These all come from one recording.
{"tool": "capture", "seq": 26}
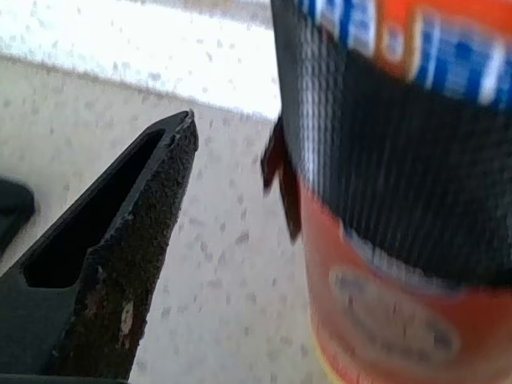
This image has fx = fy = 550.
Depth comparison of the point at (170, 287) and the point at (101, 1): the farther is the point at (101, 1).
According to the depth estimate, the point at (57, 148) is 19.3 cm from the camera.
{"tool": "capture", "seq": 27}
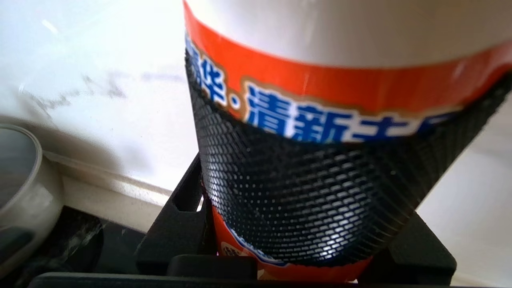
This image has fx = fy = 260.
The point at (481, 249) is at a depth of 31.9 cm.
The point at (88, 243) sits 41.2 cm from the camera.
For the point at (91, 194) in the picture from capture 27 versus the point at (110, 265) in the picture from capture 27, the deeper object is the point at (91, 194) in the picture from capture 27.
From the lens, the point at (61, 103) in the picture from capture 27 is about 35.8 cm away.
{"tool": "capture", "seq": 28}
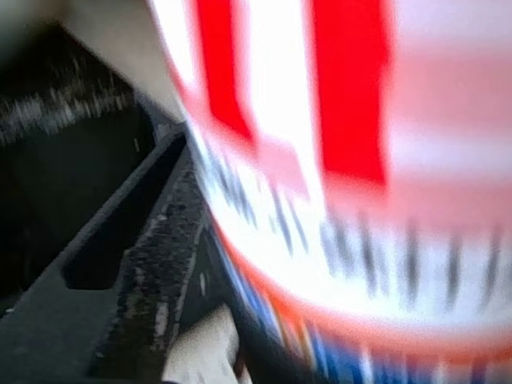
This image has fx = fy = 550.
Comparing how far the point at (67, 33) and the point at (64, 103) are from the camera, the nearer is the point at (64, 103).
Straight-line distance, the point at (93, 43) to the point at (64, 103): 5.8 cm.
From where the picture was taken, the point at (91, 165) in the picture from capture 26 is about 18.8 cm away.
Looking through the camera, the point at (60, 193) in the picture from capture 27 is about 41.3 cm away.
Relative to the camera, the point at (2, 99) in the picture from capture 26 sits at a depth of 20.9 cm.
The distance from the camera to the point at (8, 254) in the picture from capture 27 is 33.5 cm.
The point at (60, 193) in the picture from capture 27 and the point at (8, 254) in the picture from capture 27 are 10.2 cm apart.
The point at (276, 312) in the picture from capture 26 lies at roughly 15.1 cm from the camera.
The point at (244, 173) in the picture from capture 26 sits 18.1 cm from the camera.
